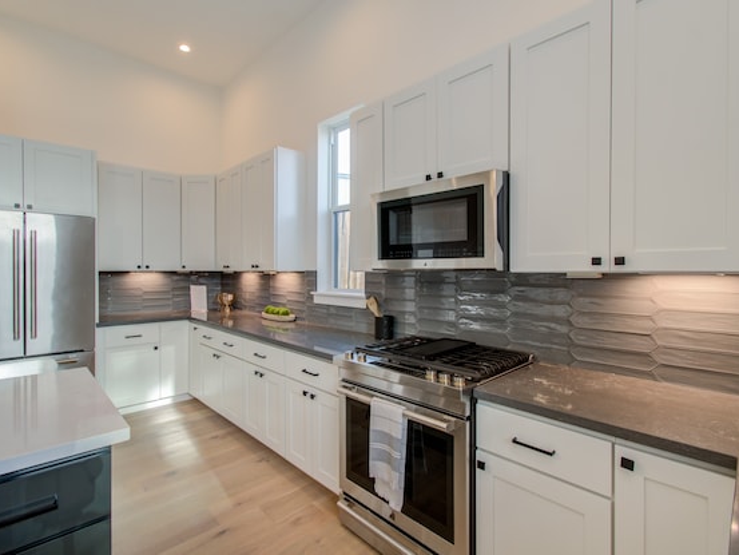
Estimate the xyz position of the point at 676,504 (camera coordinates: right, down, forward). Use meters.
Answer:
(0.89, 0.66, 1.17)

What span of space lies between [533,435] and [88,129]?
16.0 feet

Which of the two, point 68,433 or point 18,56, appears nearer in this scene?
point 68,433

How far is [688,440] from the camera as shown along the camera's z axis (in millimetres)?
1149

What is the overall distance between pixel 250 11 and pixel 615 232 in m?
3.63

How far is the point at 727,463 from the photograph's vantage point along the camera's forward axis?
3.50ft

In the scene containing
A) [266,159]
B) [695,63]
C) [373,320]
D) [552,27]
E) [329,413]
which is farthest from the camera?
[266,159]

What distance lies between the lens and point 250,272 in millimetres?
4078

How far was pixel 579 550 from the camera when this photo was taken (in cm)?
134

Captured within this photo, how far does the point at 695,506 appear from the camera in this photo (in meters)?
1.14

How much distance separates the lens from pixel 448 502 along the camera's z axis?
164 centimetres

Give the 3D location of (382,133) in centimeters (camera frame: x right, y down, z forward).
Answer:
(8, -90, 239)

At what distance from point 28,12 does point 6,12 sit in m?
0.22

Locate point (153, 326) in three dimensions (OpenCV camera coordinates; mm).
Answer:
(-2226, 506, 3800)

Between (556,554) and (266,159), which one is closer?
(556,554)

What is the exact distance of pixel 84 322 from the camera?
10.5ft

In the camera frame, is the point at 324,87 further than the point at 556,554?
Yes

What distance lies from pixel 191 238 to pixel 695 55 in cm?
435

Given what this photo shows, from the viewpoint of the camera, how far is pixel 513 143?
5.99 feet

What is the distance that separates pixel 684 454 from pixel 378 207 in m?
1.72

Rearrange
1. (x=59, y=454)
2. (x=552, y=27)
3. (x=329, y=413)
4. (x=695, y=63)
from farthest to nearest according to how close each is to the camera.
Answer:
1. (x=329, y=413)
2. (x=552, y=27)
3. (x=695, y=63)
4. (x=59, y=454)

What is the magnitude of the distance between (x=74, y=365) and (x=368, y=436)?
110 inches

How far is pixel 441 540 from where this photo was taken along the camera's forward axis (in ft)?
5.47
